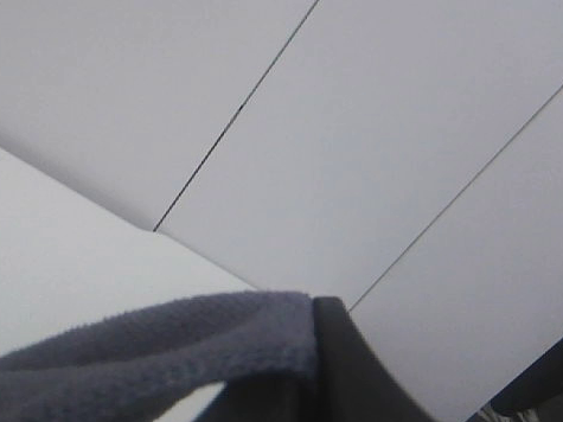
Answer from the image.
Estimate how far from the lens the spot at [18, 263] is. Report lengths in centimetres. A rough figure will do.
61
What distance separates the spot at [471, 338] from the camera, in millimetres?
759
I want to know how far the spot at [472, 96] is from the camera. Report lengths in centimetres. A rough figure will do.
62
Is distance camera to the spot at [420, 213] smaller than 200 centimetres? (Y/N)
Y
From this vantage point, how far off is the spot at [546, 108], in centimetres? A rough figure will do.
61
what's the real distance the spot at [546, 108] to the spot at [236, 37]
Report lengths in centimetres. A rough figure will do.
33
